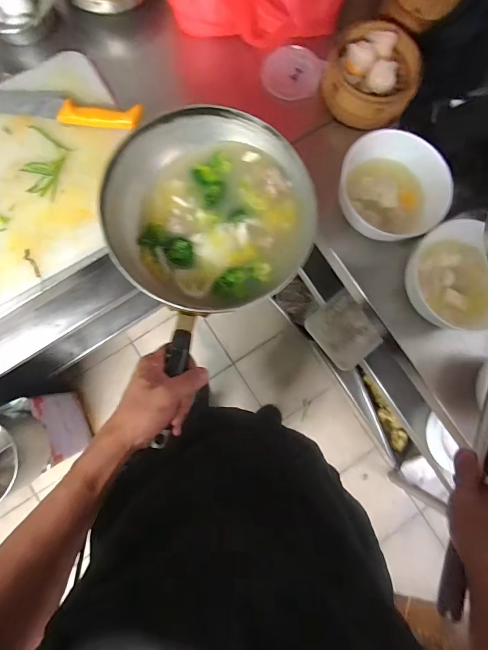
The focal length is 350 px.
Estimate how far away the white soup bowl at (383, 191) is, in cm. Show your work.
Endpoints: (338, 185), (453, 185)
Actual size ≈ 19.7 cm
Apparent size = 453 - 338 = 115 px
Depth = focal length × actual size / apparent size = 350 × 19.7 / 115 = 60.0 cm
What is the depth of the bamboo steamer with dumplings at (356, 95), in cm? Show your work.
Endpoints: (371, 20), (371, 131)
Actual size ≈ 20.2 cm
Apparent size = 131 - 20 = 111 px
Depth = focal length × actual size / apparent size = 350 × 20.2 / 111 = 63.7 cm
